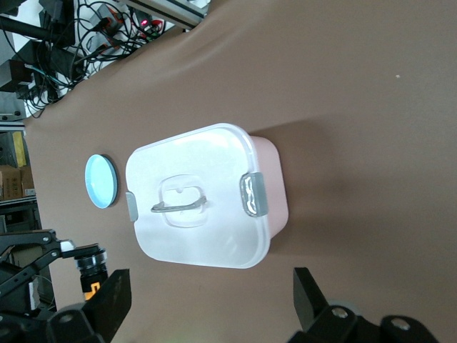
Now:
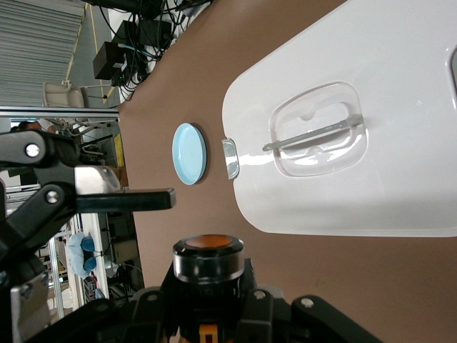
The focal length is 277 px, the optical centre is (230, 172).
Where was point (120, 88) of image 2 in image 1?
[26, 102]
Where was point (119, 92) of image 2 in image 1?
[25, 104]
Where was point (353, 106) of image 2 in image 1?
[203, 190]
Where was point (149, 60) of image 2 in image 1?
[61, 88]
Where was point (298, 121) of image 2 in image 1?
[174, 192]
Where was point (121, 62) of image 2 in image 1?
[28, 81]
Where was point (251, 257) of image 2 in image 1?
[154, 270]
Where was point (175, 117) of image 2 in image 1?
[88, 145]
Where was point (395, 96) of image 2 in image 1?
[220, 193]
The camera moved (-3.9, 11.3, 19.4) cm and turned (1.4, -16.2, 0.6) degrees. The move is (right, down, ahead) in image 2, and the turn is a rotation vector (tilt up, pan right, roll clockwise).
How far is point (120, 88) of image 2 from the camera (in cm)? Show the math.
Match in image 1: (26, 102)
Lens distortion: small
With the camera's turn undone = (26, 102) rotated by (-1.4, 16.2, -0.6) degrees = (128, 120)
Disparity in y = 120 - 88 = 32 px
Pixels from centre = 120 - 172 = -52 px
Depth = (focal length * move down - pixels from centre * move ahead) / disparity = (277 * 11.3 - (-52) * 19.4) / 32 = (3130.1 - (-1008.8)) / 32 = 4138.9 / 32 = 129.3 cm
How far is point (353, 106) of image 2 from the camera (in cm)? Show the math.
Match in image 1: (203, 190)
Lens distortion: small
With the camera's turn undone = (203, 190) rotated by (-1.4, 16.2, -0.6) degrees = (282, 197)
Disparity in y = 197 - 106 = 91 px
Pixels from centre = 197 - 172 = 25 px
Depth = (focal length * move down - pixels from centre * move ahead) / disparity = (277 * 11.3 - 25 * 19.4) / 91 = (3130.1 - 485) / 91 = 2645.1 / 91 = 29.1 cm
